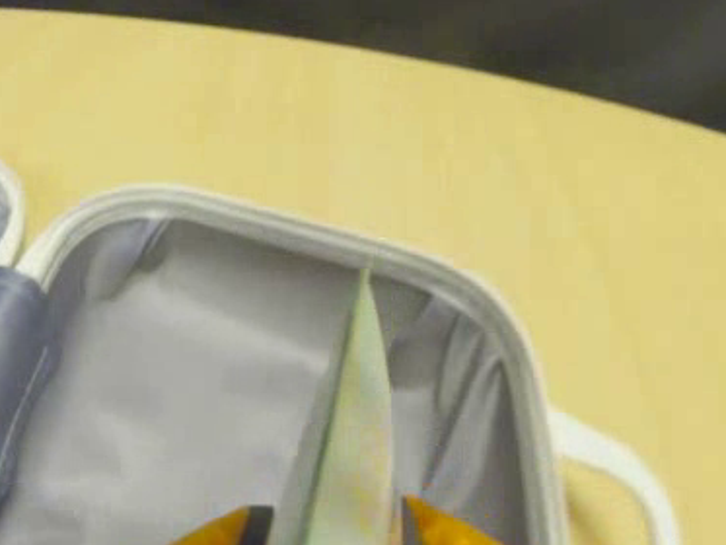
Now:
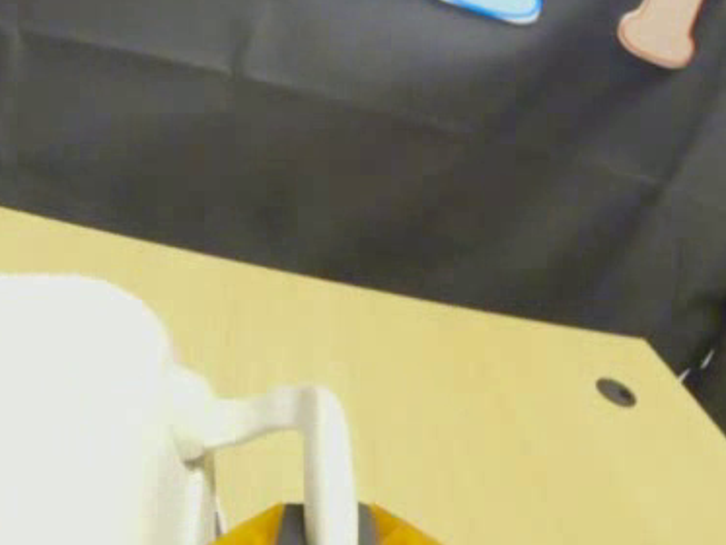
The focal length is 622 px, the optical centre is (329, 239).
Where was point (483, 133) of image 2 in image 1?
out of view
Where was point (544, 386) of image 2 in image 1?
out of view
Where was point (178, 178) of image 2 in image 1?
out of view
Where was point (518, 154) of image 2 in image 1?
out of view
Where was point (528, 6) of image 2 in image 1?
out of view
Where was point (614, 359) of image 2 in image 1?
out of view
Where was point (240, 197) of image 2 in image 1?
[408, 7]
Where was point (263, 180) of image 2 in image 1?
out of view
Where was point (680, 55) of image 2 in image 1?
out of view
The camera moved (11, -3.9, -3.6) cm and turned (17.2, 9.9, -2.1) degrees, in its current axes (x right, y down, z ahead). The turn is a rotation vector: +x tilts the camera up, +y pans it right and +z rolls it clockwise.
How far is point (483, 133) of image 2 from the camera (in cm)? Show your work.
In image 1: out of view, so can't triangulate
Estimated depth ≈ 95.4 cm
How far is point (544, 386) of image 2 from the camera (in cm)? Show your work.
In image 1: out of view, so can't triangulate
Estimated depth ≈ 66.9 cm
